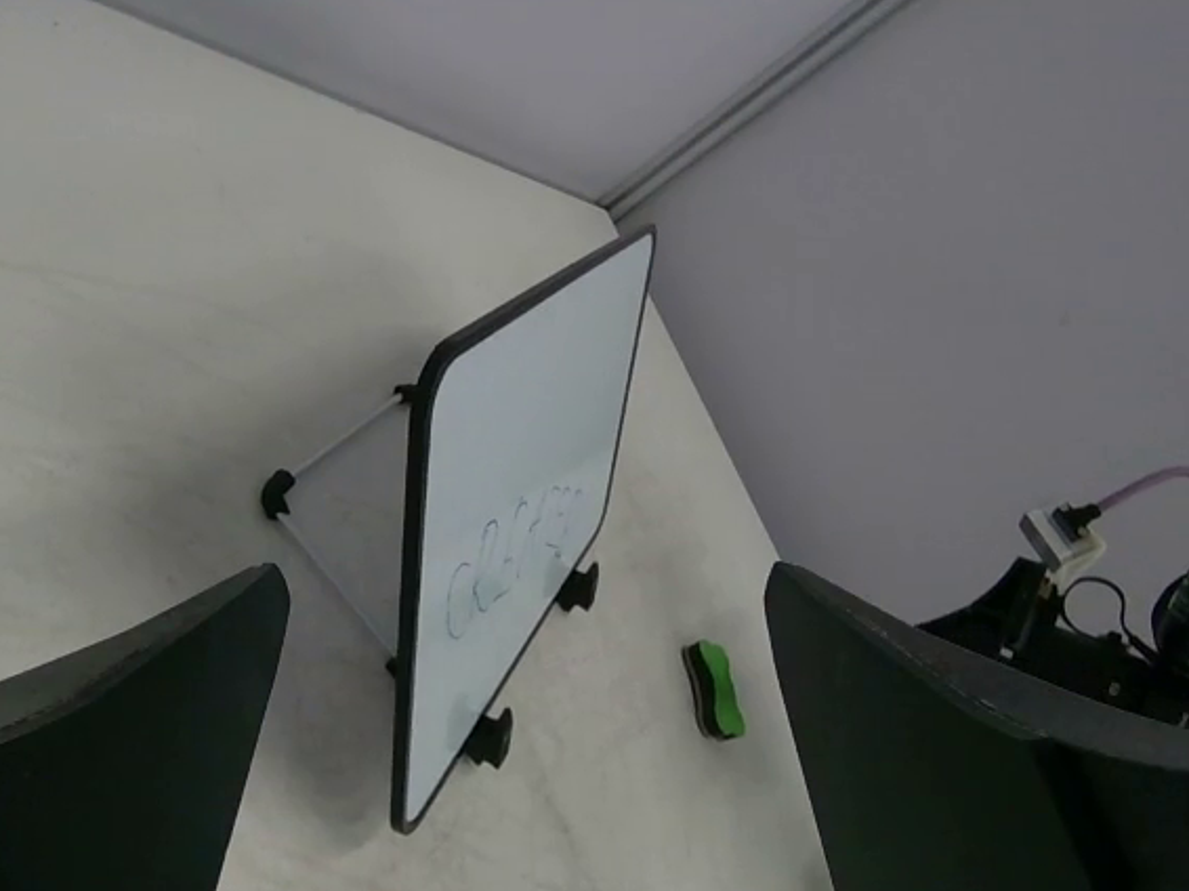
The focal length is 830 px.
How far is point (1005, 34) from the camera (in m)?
0.78
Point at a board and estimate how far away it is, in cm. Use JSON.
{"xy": [519, 398], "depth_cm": 33.0}
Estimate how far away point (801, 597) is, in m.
0.13
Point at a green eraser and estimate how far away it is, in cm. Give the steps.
Pixel: (721, 719)
Opposite edges: (700, 641), (725, 739)
Span in the image = √((725 - 700)² + (739 - 641)²) = 101 px
True span ≈ 7.2 cm
Depth = focal length × true span / span in the image = 830 × 7.2 / 101 = 59.2 cm
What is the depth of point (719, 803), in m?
0.58
